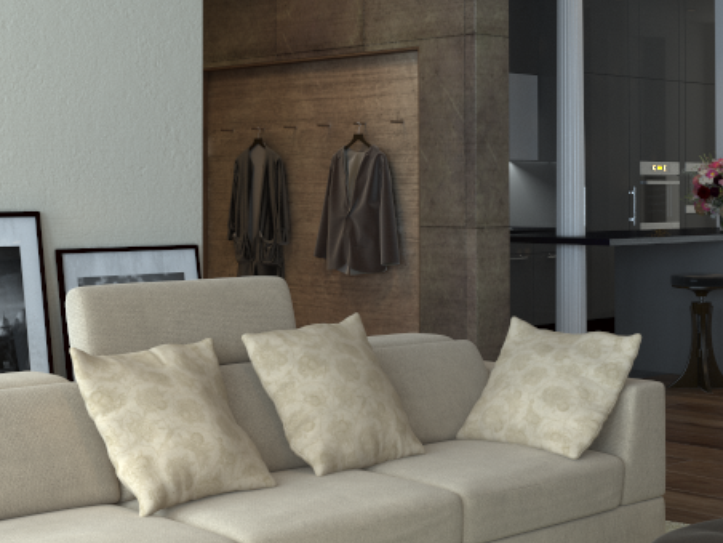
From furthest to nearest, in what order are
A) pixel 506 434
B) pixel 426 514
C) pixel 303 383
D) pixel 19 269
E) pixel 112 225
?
pixel 112 225 → pixel 19 269 → pixel 506 434 → pixel 303 383 → pixel 426 514

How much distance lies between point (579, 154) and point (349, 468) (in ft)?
15.7

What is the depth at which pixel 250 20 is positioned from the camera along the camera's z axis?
8617 mm

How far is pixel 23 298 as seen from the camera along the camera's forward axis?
215 inches

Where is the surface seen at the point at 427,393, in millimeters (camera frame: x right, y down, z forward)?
(219, 400, 4755)

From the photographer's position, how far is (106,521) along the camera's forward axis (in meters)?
3.60

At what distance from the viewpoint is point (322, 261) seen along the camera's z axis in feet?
27.5

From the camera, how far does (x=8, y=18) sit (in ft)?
17.8

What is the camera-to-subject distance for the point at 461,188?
293 inches

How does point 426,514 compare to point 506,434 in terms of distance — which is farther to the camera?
point 506,434

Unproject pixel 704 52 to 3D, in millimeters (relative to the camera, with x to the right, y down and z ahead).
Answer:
(3136, -2004, 12896)

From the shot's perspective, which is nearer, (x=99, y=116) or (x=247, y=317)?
(x=247, y=317)

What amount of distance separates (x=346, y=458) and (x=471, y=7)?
12.1ft

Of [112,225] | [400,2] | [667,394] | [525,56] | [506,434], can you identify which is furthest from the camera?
[525,56]

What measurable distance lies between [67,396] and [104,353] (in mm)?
189

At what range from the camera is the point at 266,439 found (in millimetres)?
4235

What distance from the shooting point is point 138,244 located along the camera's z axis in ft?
19.4

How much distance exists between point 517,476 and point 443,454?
32 cm

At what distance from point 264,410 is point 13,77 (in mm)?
1974

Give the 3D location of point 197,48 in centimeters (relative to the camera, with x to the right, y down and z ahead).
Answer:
(-71, -96, 607)

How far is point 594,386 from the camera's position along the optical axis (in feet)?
15.1

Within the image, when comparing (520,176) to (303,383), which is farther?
(520,176)

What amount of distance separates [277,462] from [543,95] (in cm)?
812
